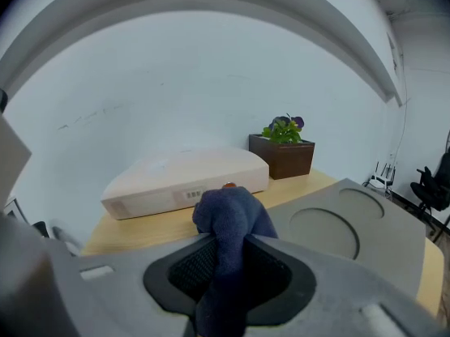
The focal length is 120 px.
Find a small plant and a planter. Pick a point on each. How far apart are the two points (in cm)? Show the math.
Small plant: at (285, 129), depth ≈ 30.2 cm
Planter: at (289, 159), depth ≈ 30.2 cm
Offset across the image ≈ 8.2 cm
Depth offset = 30.2 - 30.2 = 0.0 cm
Total distance = sqrt(offset across the image^2 + depth offset^2) = sqrt(8.2^2 + 0.0^2) = 8.2 cm
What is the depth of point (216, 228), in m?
0.10
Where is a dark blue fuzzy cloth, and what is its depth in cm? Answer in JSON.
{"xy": [230, 214], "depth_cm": 9.8}
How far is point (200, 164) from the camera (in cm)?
25.7
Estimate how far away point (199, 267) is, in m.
0.07
